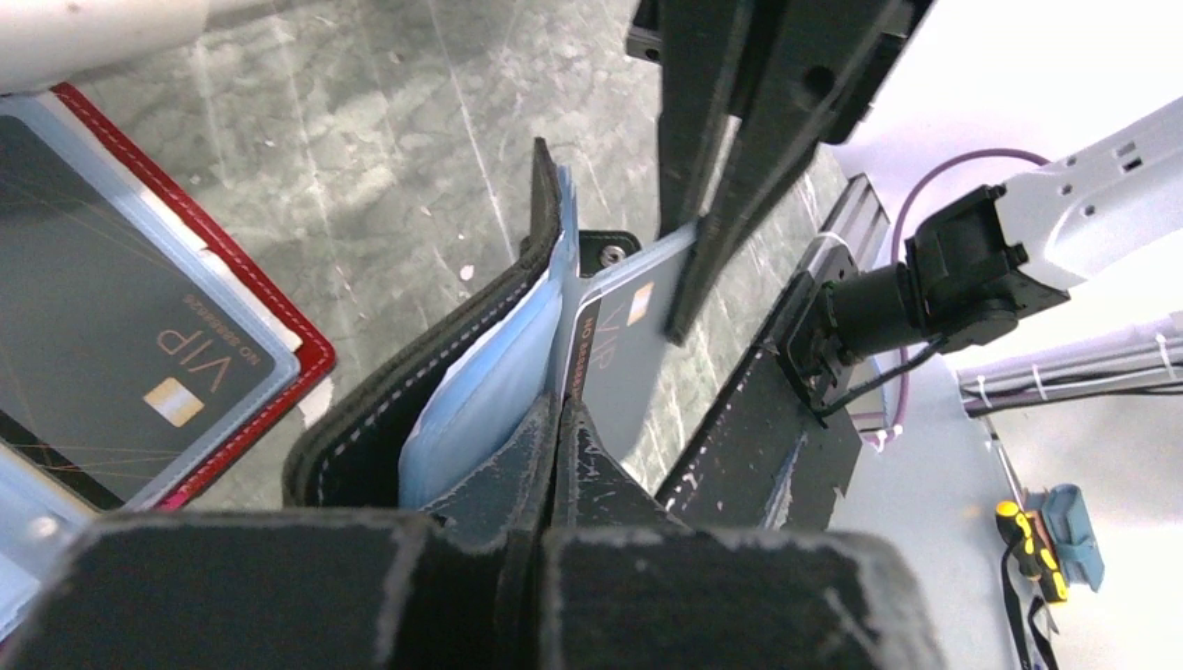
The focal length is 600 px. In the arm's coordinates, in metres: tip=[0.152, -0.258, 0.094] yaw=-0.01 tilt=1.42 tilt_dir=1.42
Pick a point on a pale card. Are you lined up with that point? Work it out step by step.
Pale card: pixel (621, 356)
Spot straight below the gripper: (403, 469)
Gap right in the picture ≈ 0.015 m
Gap up in the picture ≈ 0.018 m
Picture right, in the arm's axes = (cos(yaw), sin(yaw)) = (cos(-0.01), sin(-0.01)) = (1.000, -0.010)
Picture up, in the arm's axes = (-sin(yaw), cos(yaw)) = (0.010, 1.000)
Move = gap right * picture right + gap up * picture up = 0.015 * (1.000, -0.010) + 0.018 * (0.010, 1.000) = (0.015, 0.018) m
Goal = tip + move = (0.152, -0.258) + (0.015, 0.018) = (0.167, -0.240) m
Length of the move = sqrt(0.015^2 + 0.018^2) = 0.023 m
Lined up (within 0.02 m)? 0.023 >= 0.02, so no
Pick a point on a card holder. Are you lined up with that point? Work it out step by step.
Card holder: pixel (391, 384)
Spot straight below the gripper: (403, 469)
Gap right in the picture ≈ -0.053 m
Gap up in the picture ≈ -0.015 m, after correcting for the viewing angle (in raw pixels, the point is above the landing spot)
Picture right, in the arm's axes = (cos(yaw), sin(yaw)) = (cos(-0.01), sin(-0.01)) = (1.000, -0.010)
Picture up, in the arm's axes = (-sin(yaw), cos(yaw)) = (0.010, 1.000)
Move = gap right * picture right + gap up * picture up = -0.053 * (1.000, -0.010) + (-0.015) * (0.010, 1.000) = (-0.053, -0.014) m
Goal = tip + move = (0.152, -0.258) + (-0.053, -0.014) = (0.099, -0.272) m
Length of the move = sqrt((-0.053)^2 + (-0.014)^2) = 0.055 m
Lined up (within 0.02 m)? 0.055 >= 0.02, so no
